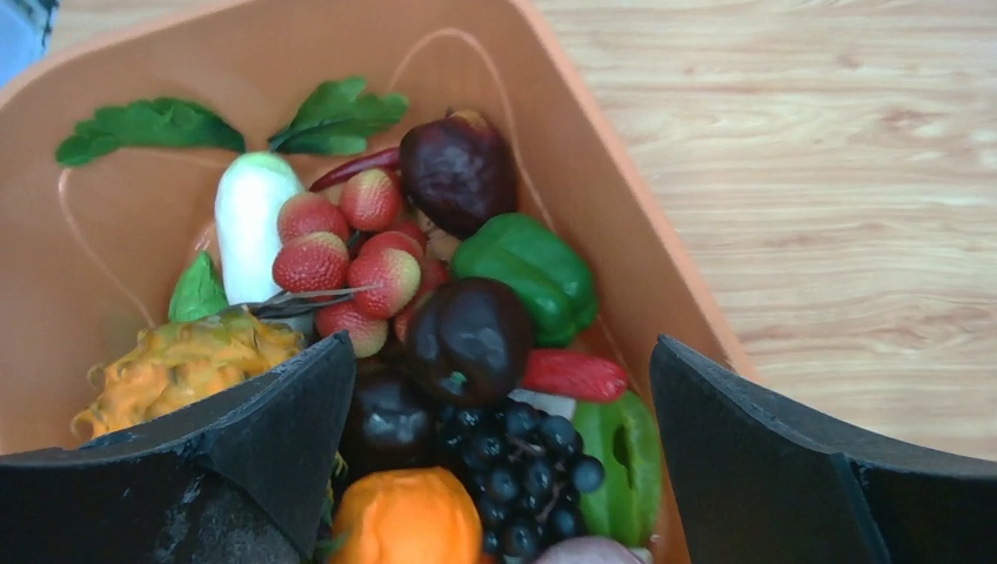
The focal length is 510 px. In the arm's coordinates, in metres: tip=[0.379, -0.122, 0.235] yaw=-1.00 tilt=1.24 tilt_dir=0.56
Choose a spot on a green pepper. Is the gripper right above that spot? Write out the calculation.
Green pepper: at (514, 253)
Where the gripper would land: (499, 393)
Offset right in the picture ~ 0.007 m
Offset up in the picture ~ 0.082 m
Picture right, in the arm's axes = (cos(yaw), sin(yaw)) = (cos(-1.00), sin(-1.00)) = (0.540, -0.841)
Picture up, in the arm's axes = (-sin(yaw), cos(yaw)) = (0.841, 0.540)
Move = offset right * picture right + offset up * picture up = 0.007 * (0.540, -0.841) + 0.082 * (0.841, 0.540) = (0.073, 0.038) m
Goal = tip + move = (0.379, -0.122) + (0.073, 0.038) = (0.452, -0.084) m
Distance to move = sqrt(0.073**2 + 0.038**2) = 0.082 m
Lined up (within 0.02 m)? 0.082 >= 0.02, so no
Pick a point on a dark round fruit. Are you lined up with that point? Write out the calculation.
Dark round fruit: at (587, 469)
Where the gripper would land: (499, 393)
Offset right in the picture ~ 0.044 m
Offset up in the picture ~ -0.034 m
Picture right, in the arm's axes = (cos(yaw), sin(yaw)) = (cos(-1.00), sin(-1.00)) = (0.540, -0.841)
Picture up, in the arm's axes = (-sin(yaw), cos(yaw)) = (0.841, 0.540)
Move = offset right * picture right + offset up * picture up = 0.044 * (0.540, -0.841) + (-0.034) * (0.841, 0.540) = (-0.005, -0.055) m
Goal = tip + move = (0.379, -0.122) + (-0.005, -0.055) = (0.374, -0.177) m
Distance to move = sqrt((-0.005)**2 + (-0.055)**2) = 0.055 m
Lined up (within 0.02 m)? 0.055 >= 0.02, so no
